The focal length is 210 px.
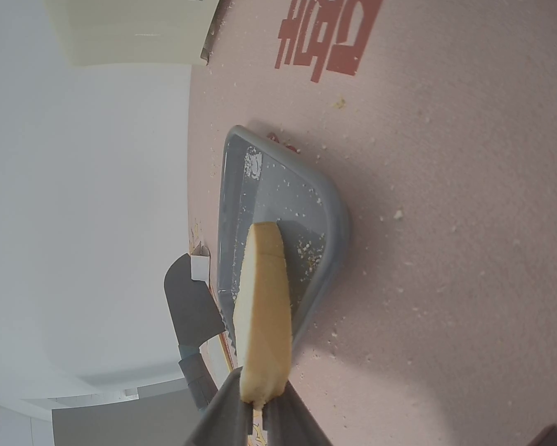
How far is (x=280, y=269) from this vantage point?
80 mm

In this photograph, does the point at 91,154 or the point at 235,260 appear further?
the point at 91,154

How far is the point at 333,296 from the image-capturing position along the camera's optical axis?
75 mm

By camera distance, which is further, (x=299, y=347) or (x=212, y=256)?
(x=212, y=256)

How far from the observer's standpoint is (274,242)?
0.298ft

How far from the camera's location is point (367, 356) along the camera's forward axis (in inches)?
2.35

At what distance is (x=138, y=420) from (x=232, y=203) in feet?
4.11

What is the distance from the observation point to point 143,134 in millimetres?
359

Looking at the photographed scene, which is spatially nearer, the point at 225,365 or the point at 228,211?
the point at 228,211

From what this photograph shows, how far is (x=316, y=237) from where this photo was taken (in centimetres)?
7.9

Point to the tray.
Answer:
[325,226]

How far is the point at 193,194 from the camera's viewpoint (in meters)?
0.38

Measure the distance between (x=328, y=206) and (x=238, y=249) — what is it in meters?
0.12

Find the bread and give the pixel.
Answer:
(262, 316)

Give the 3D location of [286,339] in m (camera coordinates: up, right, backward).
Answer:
(-0.036, 0.003, -0.061)

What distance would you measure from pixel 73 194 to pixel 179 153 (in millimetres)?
251

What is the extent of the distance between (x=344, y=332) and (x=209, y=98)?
251 millimetres

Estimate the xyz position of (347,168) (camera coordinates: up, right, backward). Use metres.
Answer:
(0.018, 0.022, -0.067)

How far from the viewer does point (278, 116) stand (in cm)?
9.9
